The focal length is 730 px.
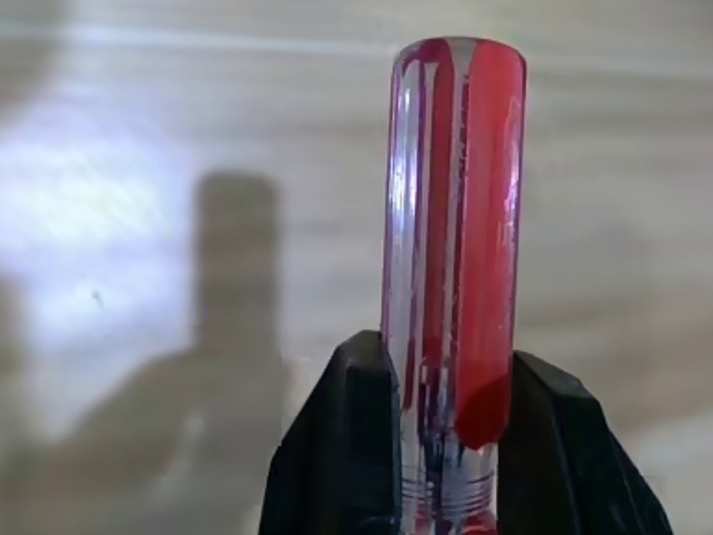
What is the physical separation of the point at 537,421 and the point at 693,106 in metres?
0.19

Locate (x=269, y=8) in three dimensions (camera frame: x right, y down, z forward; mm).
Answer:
(-22, -67, 197)

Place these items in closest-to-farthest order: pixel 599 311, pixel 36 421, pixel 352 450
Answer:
pixel 352 450 < pixel 36 421 < pixel 599 311

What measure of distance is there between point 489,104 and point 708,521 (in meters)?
0.20

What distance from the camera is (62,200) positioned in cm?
17.5

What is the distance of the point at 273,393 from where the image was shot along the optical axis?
188mm

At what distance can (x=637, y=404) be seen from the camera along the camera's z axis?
23.2 cm

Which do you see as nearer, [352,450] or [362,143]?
[352,450]

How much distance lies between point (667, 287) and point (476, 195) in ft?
0.51

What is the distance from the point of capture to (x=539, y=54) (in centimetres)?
22.7

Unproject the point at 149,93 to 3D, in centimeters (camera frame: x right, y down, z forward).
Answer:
(-5.0, -4.2, 18.4)

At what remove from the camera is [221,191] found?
7.41 inches

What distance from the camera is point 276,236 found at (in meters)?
0.19

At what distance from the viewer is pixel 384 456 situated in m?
0.09

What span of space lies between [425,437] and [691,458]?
0.17 m

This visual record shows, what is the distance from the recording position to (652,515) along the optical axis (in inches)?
3.24

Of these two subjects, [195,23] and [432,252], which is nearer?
[432,252]

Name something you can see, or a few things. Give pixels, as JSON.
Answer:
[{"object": "clear red handle", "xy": [452, 236]}]
